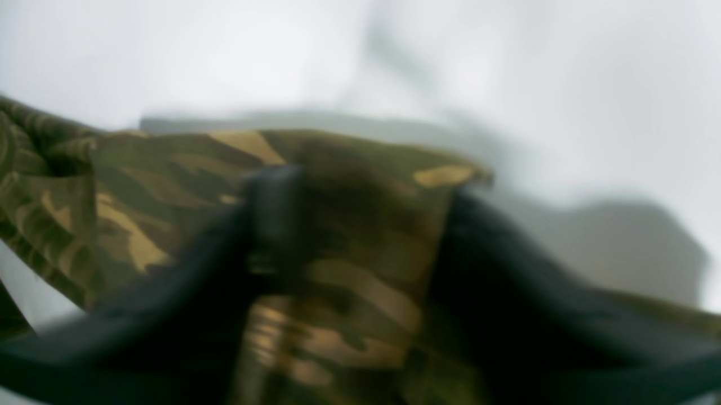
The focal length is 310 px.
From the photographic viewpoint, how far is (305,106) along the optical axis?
0.471ft

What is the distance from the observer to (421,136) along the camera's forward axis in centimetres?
12.2
